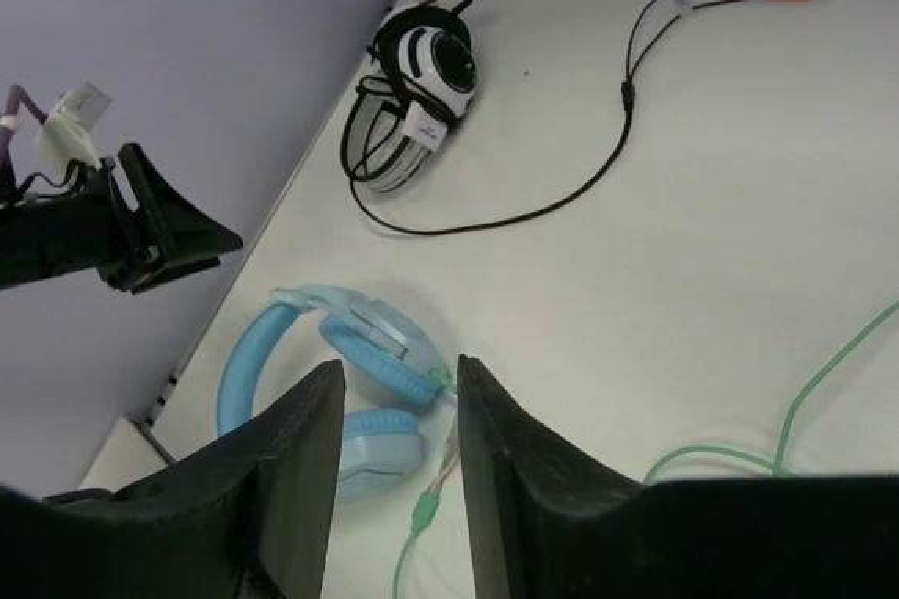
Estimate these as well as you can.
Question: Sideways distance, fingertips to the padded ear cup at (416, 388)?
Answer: Right by 2 millimetres.

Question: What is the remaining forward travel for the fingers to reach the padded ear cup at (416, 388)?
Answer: 169 millimetres.

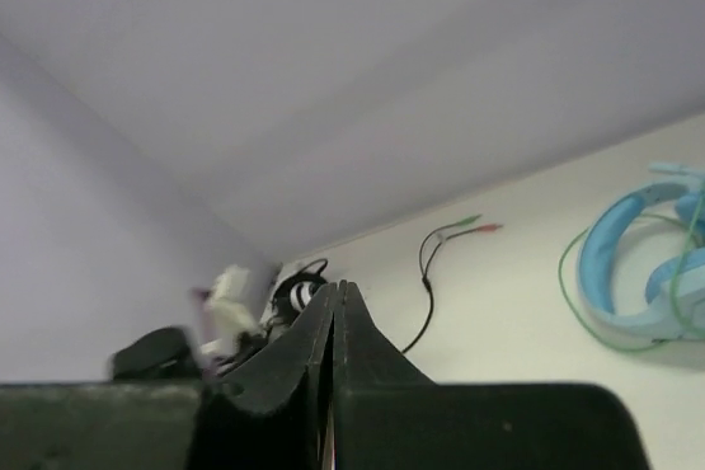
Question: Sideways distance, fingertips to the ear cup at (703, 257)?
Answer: Right by 305 millimetres.

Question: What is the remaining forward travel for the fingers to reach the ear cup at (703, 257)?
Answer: 174 millimetres.

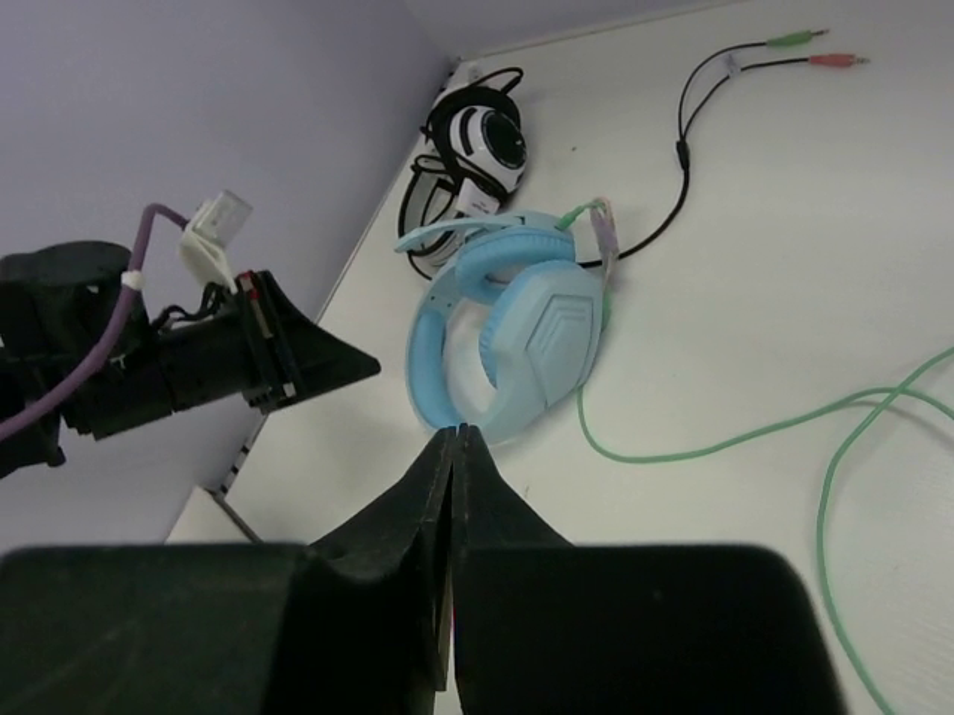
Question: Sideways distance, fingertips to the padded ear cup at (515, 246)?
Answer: Right by 35 millimetres.

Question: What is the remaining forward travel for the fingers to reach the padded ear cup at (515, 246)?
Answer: 296 millimetres.

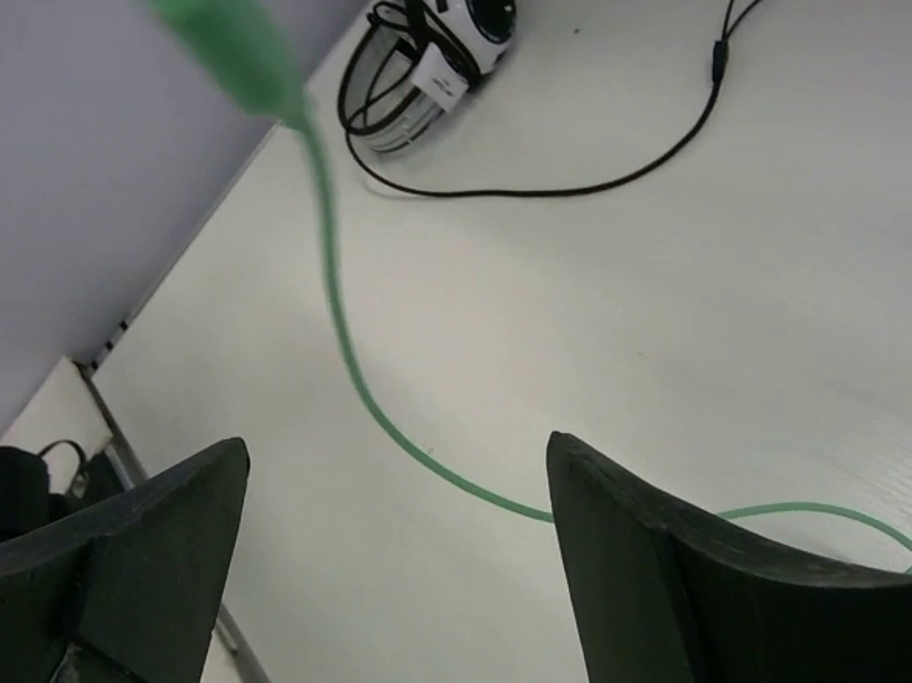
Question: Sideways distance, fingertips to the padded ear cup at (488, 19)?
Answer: Right by 63 millimetres.

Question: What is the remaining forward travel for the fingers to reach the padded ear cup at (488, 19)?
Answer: 439 millimetres.

